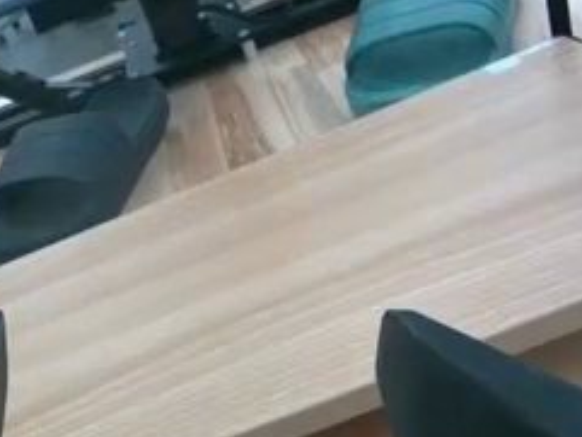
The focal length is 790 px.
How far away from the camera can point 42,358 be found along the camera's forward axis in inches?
13.69

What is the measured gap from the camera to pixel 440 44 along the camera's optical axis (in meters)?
0.530

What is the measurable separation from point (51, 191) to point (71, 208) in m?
0.019

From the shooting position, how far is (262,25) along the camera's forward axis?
752 mm

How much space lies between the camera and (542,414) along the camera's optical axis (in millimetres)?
80

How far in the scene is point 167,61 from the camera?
741mm

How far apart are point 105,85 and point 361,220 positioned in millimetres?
383

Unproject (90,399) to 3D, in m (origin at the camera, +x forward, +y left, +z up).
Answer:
(0.315, 0.082, -0.075)

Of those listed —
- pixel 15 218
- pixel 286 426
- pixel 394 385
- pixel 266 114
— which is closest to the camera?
pixel 394 385

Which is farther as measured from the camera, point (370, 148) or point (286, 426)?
point (370, 148)

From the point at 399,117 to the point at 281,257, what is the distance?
0.409 feet

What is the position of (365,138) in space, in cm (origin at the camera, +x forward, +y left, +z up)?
(43.4, -3.7, 4.2)

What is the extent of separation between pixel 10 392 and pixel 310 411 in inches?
5.45

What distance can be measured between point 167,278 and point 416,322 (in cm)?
27.8

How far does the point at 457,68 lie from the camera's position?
53.3 centimetres

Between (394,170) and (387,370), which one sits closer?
(387,370)

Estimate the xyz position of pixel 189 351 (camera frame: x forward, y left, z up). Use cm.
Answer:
(32.5, 4.3, -5.5)

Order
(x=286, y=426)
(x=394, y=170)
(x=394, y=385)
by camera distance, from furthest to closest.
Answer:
(x=394, y=170) > (x=286, y=426) > (x=394, y=385)

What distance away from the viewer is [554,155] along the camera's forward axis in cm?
37.1

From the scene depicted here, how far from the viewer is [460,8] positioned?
1.762 ft

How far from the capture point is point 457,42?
527 mm

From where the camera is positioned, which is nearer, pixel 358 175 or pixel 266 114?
pixel 358 175

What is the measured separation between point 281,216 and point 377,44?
0.199m
